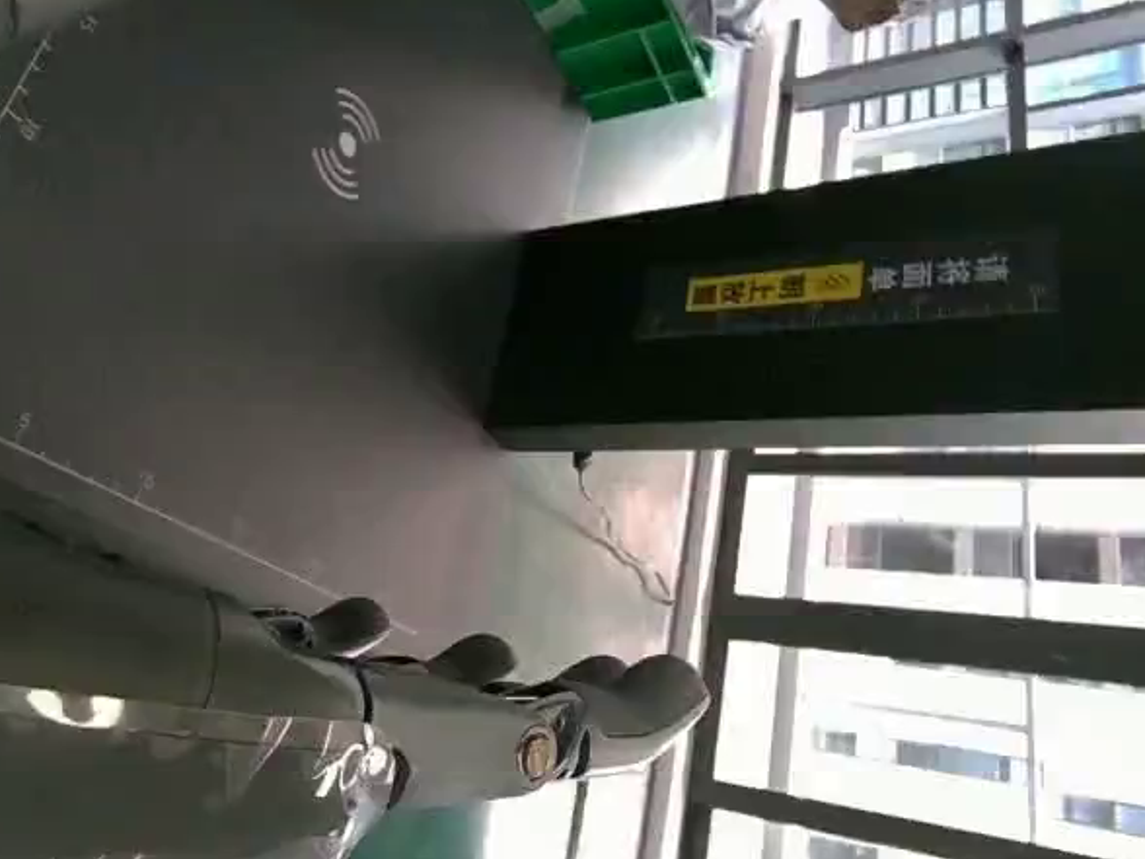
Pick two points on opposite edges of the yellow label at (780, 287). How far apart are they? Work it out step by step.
Real size ≈ 9.1 cm
Endpoints: (689, 295), (863, 281)
Apparent size = √((863 − 689)² + (295 − 281)²) = 175 px
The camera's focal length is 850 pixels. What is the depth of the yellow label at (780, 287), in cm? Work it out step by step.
Distance = focal length × real size / apparent size = 850 × 9.1 / 175 = 44.2 cm
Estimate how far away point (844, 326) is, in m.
0.427
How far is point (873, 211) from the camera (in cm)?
44.4
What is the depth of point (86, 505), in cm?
29.0
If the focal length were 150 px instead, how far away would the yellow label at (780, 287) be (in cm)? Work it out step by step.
Distance = focal length × real size / apparent size = 150 × 9.1 / 175 = 7.8 cm
